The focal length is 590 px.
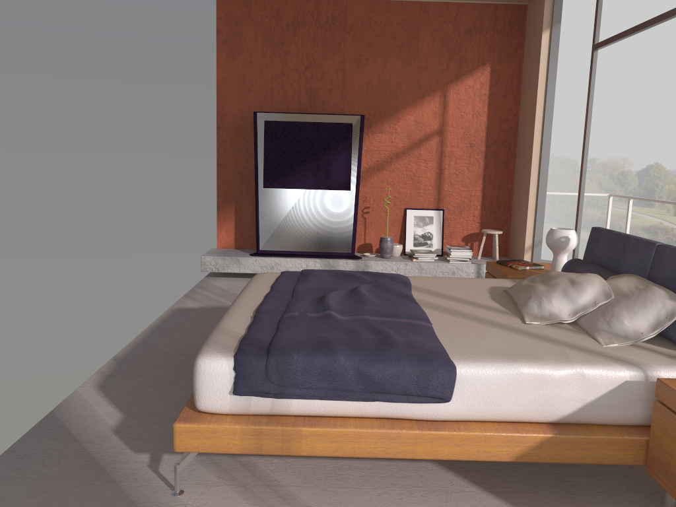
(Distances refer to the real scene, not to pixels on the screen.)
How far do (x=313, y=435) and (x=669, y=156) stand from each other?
21.7m

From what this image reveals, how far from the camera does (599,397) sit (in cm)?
237

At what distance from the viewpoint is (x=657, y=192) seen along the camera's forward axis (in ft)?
67.7

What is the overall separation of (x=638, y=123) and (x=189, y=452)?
22.3 m

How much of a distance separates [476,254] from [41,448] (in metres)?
5.34

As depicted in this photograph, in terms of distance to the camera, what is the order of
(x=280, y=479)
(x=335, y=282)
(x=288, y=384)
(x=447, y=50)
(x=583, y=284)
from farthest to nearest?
(x=447, y=50)
(x=335, y=282)
(x=583, y=284)
(x=280, y=479)
(x=288, y=384)

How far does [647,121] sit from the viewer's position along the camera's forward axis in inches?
811

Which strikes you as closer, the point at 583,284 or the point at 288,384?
the point at 288,384

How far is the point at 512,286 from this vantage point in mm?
3523

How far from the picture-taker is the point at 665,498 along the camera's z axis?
2.26 m

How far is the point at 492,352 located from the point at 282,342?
2.92ft

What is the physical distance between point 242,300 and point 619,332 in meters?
1.92

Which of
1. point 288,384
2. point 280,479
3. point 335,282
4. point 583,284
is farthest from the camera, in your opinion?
point 335,282

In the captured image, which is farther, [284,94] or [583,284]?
[284,94]

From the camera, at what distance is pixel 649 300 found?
2742 millimetres

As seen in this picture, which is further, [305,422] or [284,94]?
[284,94]

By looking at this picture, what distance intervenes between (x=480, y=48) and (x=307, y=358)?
539 cm

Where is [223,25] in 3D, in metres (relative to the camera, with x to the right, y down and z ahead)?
(-1.29, -2.57, 6.60)

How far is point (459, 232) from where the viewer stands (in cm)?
697

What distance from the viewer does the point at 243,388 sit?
232 cm

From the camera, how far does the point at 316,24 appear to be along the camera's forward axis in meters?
6.60

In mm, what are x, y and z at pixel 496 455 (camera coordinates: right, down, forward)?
(632, 806, 2341)

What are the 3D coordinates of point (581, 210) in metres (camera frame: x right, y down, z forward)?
(2.22, -0.39, 5.34)
